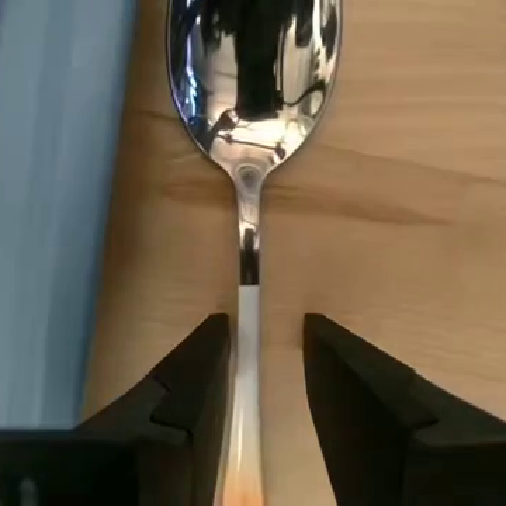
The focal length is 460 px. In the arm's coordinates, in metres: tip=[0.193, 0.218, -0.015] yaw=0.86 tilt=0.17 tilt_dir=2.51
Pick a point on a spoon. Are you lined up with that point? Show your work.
Spoon: pixel (253, 85)
Where the gripper would land: (271, 327)
Offset right in the image ≈ -0.005 m
Offset up in the image ≈ 0.056 m
Image right, in the arm's axes = (cos(yaw), sin(yaw)) = (cos(0.86), sin(0.86)) = (0.652, 0.758)
Image up, in the arm's axes = (-sin(yaw), cos(yaw)) = (-0.758, 0.652)
Move = offset right × image right + offset up × image up = -0.005 × (0.652, 0.758) + 0.056 × (-0.758, 0.652) = (-0.046, 0.033) m
Target = tip + move = (0.193, 0.218) + (-0.046, 0.033) = (0.147, 0.251) m
Length of the move = √((-0.046)² + 0.033²) = 0.057 m
Lined up (within 0.02 m)? 0.057 ≥ 0.02, so no
